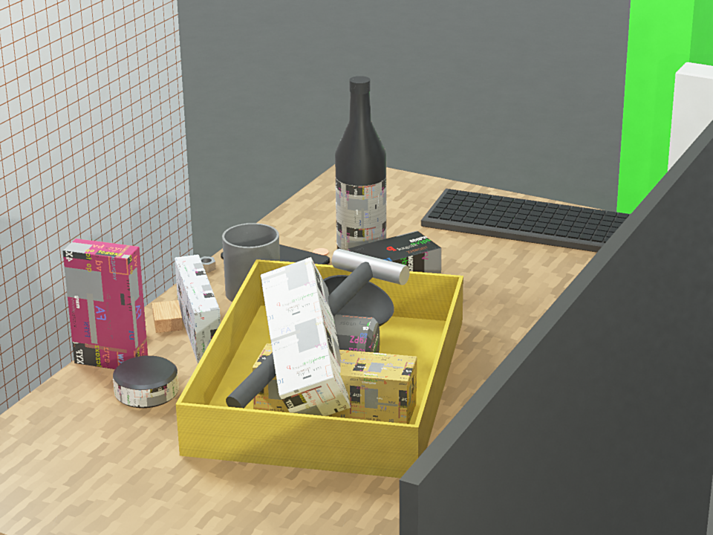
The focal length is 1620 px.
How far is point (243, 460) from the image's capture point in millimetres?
1995

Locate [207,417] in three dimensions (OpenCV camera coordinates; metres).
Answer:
(-0.182, 0.184, 1.977)

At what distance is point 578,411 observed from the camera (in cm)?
195.7

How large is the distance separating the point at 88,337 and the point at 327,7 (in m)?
4.41

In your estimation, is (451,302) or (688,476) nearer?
(451,302)

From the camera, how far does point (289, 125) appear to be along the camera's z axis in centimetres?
533.0

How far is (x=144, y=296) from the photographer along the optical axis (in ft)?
9.80

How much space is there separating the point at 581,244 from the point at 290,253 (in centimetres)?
45.2

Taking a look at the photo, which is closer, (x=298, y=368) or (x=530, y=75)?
(x=298, y=368)

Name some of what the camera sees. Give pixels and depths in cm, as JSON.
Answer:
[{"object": "hammer", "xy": [336, 302], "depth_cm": 213.3}, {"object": "can", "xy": [145, 381], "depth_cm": 210.3}]

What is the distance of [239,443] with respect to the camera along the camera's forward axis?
1985 millimetres

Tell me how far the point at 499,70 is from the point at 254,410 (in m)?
3.96

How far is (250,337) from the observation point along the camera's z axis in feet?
7.44

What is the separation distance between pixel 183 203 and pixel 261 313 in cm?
76.2

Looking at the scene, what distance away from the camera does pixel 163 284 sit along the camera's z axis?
303.7 centimetres

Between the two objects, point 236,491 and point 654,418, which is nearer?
point 236,491

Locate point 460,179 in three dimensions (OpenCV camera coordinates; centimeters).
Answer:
(31.7, -26.8, 492.0)

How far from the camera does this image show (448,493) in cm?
160.6
